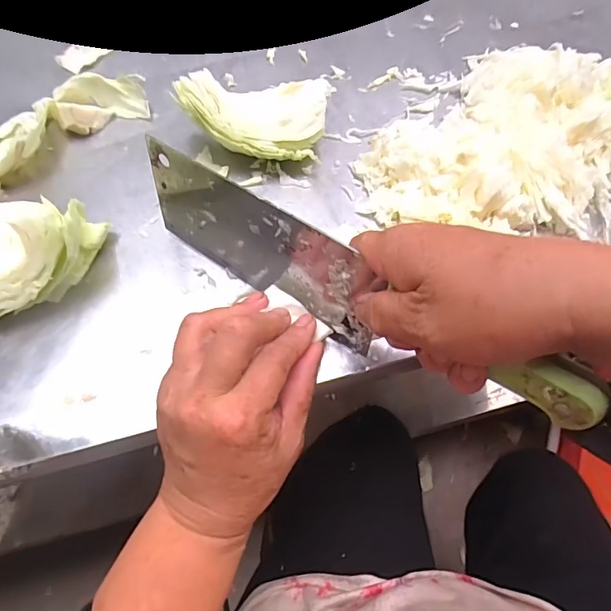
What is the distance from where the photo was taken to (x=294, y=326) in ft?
0.93

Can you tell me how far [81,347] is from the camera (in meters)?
0.31

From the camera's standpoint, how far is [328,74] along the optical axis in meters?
0.47

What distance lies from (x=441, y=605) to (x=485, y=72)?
44.1 cm

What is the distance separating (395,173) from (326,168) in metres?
0.06

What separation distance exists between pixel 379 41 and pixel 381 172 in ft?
0.67

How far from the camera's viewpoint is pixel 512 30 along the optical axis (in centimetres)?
49.0

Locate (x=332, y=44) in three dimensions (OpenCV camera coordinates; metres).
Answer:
(0.028, -0.273, 0.493)

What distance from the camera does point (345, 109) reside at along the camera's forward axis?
43.7cm

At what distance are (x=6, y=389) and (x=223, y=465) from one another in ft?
0.52

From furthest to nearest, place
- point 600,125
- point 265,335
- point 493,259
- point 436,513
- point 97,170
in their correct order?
point 436,513, point 97,170, point 600,125, point 265,335, point 493,259

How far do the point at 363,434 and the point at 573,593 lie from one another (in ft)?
0.89

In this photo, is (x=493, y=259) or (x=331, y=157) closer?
(x=493, y=259)

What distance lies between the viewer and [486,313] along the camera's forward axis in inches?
7.21

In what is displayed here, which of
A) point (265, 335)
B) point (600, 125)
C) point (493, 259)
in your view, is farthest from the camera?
point (600, 125)

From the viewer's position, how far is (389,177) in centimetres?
37.2

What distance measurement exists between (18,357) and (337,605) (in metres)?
0.32

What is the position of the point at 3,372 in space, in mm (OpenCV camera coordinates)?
(-192, 42, 300)

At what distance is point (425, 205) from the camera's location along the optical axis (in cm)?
34.8

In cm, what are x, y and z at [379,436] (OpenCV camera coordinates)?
(9.7, 17.2, 62.0)

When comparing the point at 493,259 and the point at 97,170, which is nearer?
the point at 493,259

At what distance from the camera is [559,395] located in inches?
8.26

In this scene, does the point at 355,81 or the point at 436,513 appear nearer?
the point at 355,81
